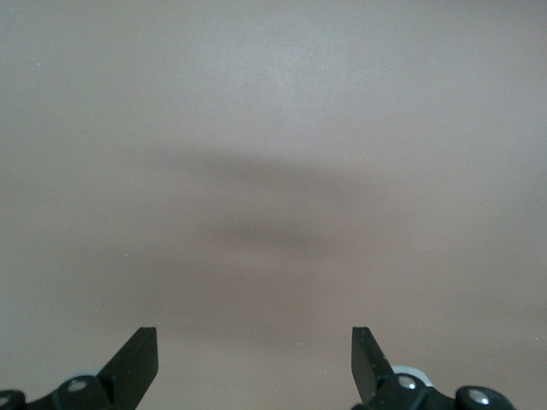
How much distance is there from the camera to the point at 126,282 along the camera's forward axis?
0.518 metres

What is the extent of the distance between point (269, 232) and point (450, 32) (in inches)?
13.94

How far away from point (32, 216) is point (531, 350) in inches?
32.10

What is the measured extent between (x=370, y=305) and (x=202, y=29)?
1.517 ft

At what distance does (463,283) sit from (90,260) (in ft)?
1.898

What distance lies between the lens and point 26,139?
0.461 m

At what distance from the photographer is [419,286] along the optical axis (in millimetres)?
510

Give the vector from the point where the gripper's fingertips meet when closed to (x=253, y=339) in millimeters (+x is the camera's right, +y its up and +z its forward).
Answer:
(-27, -153, 378)

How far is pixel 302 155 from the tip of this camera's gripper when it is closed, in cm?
32.9

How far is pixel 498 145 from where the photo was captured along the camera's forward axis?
0.450 meters

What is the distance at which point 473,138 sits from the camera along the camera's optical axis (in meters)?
0.448

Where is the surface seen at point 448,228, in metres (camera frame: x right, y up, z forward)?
(0.253, -0.029, 0.484)

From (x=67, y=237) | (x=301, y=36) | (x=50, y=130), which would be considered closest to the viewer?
(x=301, y=36)

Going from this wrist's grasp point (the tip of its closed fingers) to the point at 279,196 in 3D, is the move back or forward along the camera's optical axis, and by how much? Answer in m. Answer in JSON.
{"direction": "forward", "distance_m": 0.311}

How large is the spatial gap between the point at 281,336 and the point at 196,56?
43.5cm

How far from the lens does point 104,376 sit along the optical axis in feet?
0.379

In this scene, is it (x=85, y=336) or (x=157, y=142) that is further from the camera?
(x=85, y=336)

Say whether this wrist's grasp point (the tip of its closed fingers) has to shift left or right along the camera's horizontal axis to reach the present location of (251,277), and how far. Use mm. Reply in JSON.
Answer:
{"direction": "left", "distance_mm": 27}

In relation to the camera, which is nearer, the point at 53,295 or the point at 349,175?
the point at 349,175

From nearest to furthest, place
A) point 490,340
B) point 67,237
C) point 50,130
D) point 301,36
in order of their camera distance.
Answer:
point 301,36 < point 50,130 < point 67,237 < point 490,340

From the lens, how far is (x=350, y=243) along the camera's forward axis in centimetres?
49.3

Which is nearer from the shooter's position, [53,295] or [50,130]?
[50,130]

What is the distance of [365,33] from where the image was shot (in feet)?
1.365

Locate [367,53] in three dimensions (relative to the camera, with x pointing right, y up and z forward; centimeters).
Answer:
(11.8, 19.9, 42.2)

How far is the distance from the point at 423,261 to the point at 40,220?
580 mm

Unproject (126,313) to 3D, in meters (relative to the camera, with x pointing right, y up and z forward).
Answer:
(-0.242, -0.171, 0.534)

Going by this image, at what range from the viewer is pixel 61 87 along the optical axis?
44.1 cm
